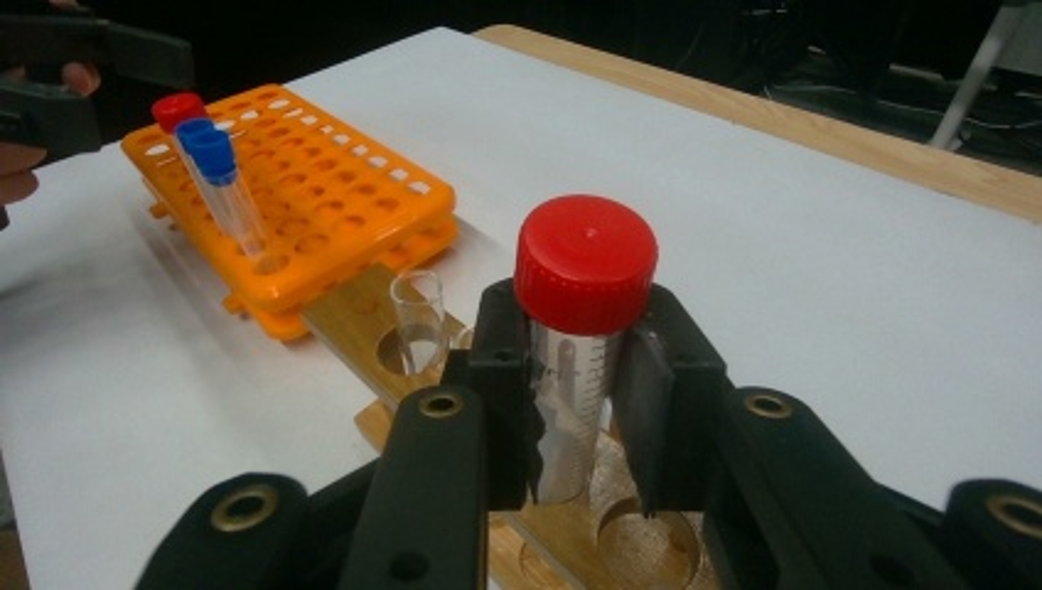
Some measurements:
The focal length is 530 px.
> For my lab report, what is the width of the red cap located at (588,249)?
1.8 centimeters
